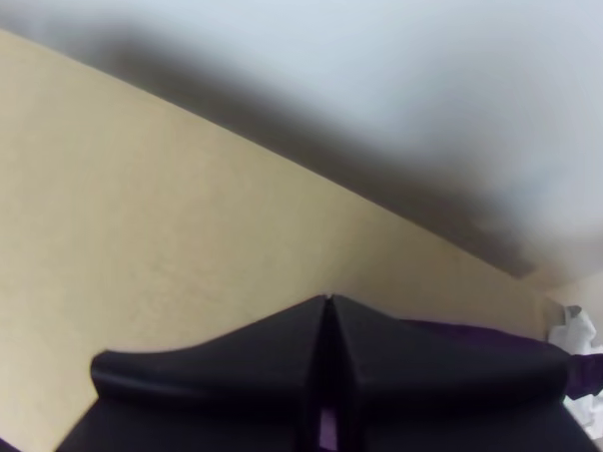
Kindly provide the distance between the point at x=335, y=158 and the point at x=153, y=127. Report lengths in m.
~0.385 m

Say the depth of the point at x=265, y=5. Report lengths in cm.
~37.1 cm

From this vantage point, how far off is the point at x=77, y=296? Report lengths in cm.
~18.5 cm

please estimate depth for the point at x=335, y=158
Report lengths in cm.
~59.4 cm

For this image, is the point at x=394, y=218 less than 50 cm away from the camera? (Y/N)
Y

